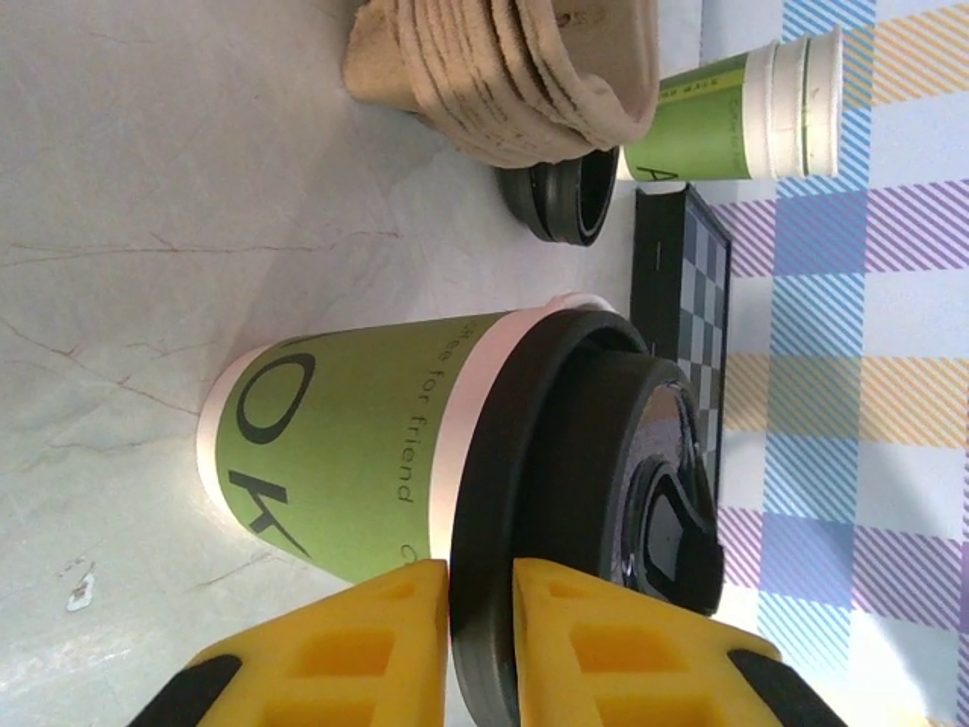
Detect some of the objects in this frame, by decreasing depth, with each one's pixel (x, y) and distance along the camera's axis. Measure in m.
- black checkered box: [682, 250]; 0.466 m
- green paper cup: [712, 120]; 0.380 m
- green paper cup: [786, 137]; 0.360 m
- green paper cup: [824, 67]; 0.344 m
- green paper cup: [345, 453]; 0.125 m

